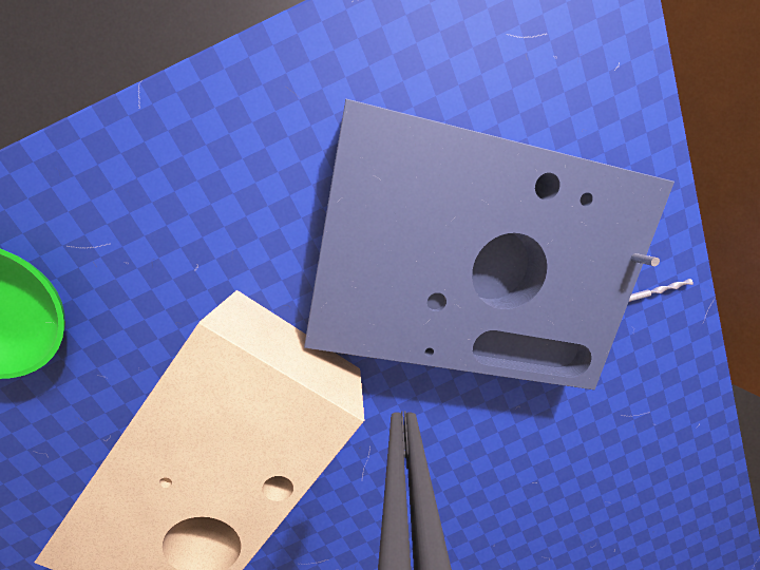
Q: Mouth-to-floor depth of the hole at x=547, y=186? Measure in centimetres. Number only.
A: 2
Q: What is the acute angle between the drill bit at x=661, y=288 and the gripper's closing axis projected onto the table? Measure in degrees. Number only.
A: 14
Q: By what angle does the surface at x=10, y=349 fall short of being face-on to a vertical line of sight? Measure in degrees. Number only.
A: 39
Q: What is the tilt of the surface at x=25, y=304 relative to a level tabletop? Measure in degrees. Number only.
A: 0
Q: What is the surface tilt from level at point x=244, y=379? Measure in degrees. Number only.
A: 0
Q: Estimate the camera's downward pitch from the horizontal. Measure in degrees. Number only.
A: 75
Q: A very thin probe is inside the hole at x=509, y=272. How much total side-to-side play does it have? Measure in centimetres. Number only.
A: 5
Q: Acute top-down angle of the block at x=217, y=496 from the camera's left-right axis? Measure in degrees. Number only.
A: 53
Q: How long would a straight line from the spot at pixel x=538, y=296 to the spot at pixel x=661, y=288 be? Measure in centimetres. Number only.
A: 11
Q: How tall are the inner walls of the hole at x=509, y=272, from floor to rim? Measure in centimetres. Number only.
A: 2
